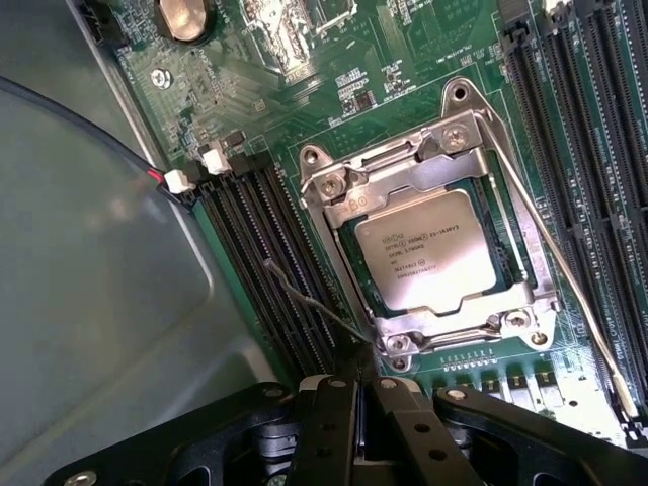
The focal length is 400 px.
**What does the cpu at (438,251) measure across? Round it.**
roughly 4 cm

